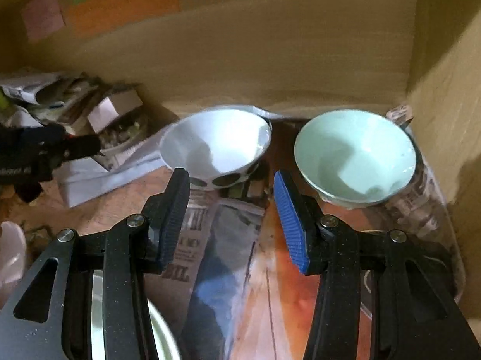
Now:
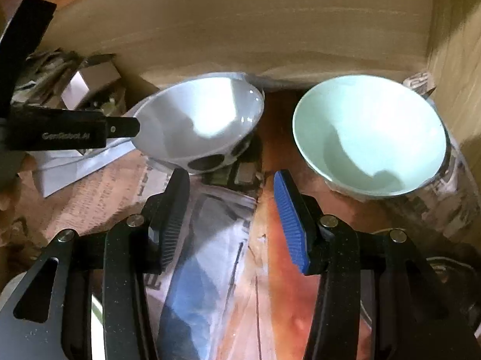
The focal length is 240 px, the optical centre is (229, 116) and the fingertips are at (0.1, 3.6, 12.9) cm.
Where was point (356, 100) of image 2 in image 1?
[346, 129]
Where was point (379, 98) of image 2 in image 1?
[365, 127]
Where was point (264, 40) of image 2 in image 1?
[271, 79]
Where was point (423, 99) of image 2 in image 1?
[400, 129]
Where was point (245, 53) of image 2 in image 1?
[255, 89]
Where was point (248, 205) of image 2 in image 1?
[258, 214]
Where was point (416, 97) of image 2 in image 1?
[395, 127]
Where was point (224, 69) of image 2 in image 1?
[237, 102]
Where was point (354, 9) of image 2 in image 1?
[347, 56]
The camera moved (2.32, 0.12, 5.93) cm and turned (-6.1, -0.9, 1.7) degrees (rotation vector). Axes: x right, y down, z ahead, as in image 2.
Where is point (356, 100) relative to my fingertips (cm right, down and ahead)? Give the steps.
In image 1: (346, 129)
Lens distortion: too large to triangulate
Depth by eye: about 24.5 cm
Right of the camera: about 14.4 cm
Down from the camera: about -1.8 cm
Offset = (right, down, depth) - fingertips = (14.4, -1.8, 24.5) - (0.1, 3.6, 12.9) = (14.3, -5.4, 11.6) cm
Would the fingertips close on that exact spot? no
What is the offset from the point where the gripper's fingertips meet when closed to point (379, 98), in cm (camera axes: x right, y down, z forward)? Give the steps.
In image 1: (365, 127)
Lens distortion: too large to triangulate
Depth by eye: about 23.0 cm
Right of the camera: about 16.8 cm
Down from the camera: about -2.0 cm
Offset = (right, down, depth) - fingertips = (16.8, -2.0, 23.0) - (0.1, 3.6, 12.9) = (16.7, -5.6, 10.1) cm
Would the fingertips close on that exact spot? no
